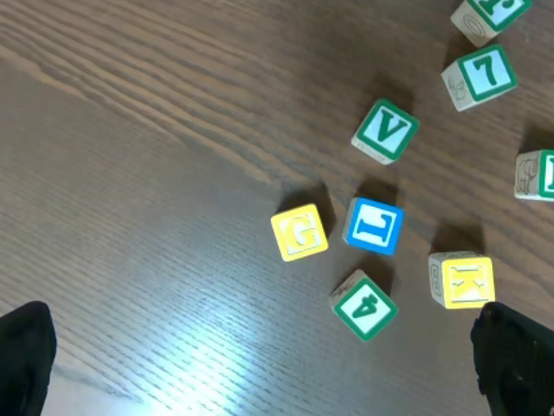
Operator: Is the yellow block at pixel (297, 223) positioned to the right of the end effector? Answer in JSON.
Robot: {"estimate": true}
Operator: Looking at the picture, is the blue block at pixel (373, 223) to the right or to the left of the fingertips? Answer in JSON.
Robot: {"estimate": "right"}
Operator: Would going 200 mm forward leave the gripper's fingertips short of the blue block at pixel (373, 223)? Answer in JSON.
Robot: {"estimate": false}
